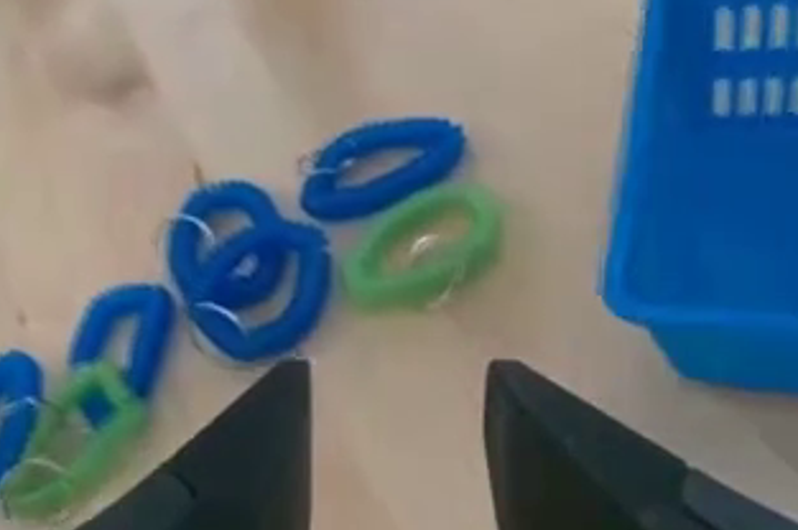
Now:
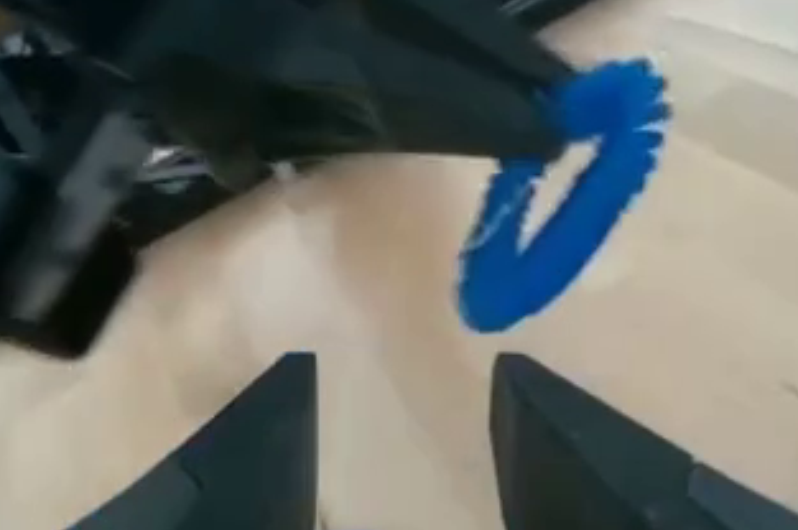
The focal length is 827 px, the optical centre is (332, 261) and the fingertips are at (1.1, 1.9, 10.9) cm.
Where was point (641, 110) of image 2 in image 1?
out of view
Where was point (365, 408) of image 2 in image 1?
[237, 77]
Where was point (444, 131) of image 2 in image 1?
out of view
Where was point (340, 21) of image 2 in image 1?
out of view
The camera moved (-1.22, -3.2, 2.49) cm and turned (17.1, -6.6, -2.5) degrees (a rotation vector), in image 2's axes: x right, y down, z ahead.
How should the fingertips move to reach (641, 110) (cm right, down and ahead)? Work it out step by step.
Same point in image 1: out of view, so can't triangulate
Depth by eye ≈ 13.5 cm
Right of the camera = (x − centre x) × depth / focal length = (641 − 332) × 13.5 / 827 = 5.0 cm
Down from the camera = (y − centre y) × depth / focal length = (110 − 261) × 13.5 / 827 = -2.5 cm
From the fingertips = (right, down, depth) − fingertips = (5.0, -2.5, 13.5) − (1.1, 1.9, 10.9) = (3.9, -4.4, 2.6) cm
Is that point where the fingertips would close? no
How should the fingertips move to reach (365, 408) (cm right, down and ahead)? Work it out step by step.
Same point in image 1: (237, 77)
Lens distortion: small
With the camera's turn undone = (237, 77) rotated by (-17.1, 6.6, 2.5) degrees = (337, 326)
Shift in y = 326 − 408 = -82 px
Pixels from centre = 326 − 261 = 65 px
Depth = (focal length × move down − pixels from centre × move ahead) / shift = (827 × (-3.2) − 65 × 2.49) / (-82) = (-2646.4 − 161.85) / (-82) = -2808.25 / (-82) = 34.2 cm
Right of the camera = (x − centre x) × depth / focal length = (365 − 332) × 34.2 / 827 = 1.4 cm
Down from the camera = (y − centre y) × depth / focal length = (408 − 261) × 34.2 / 827 = 6.1 cm
From the fingertips = (right, down, depth) − fingertips = (1.4, 6.1, 34.2) − (1.1, 1.9, 10.9) = (0.3, 4.2, 23.3) cm
Is that point where the fingertips would close? no
